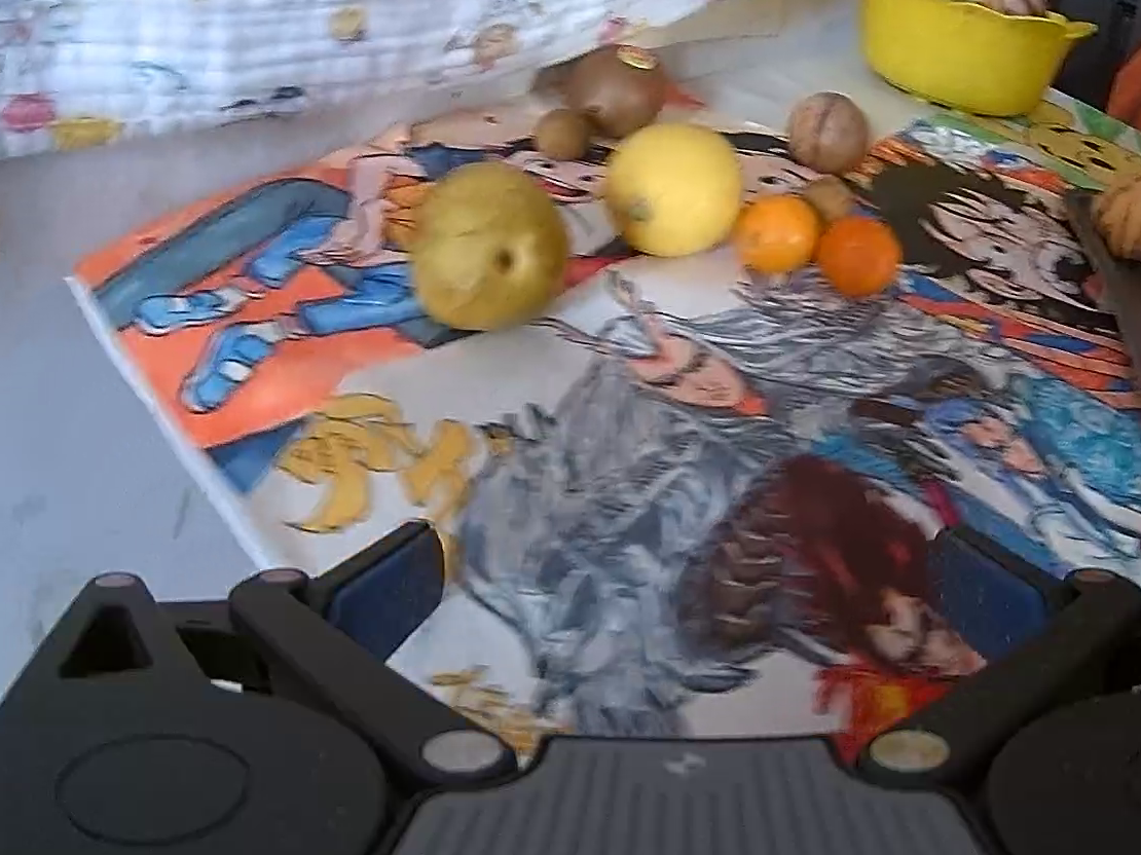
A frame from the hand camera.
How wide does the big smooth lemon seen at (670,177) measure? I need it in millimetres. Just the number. 53
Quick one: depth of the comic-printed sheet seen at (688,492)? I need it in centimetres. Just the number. 19.4
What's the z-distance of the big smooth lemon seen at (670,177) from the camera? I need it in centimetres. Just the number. 27.8
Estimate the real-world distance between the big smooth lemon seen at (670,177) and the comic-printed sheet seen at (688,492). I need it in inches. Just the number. 5.1
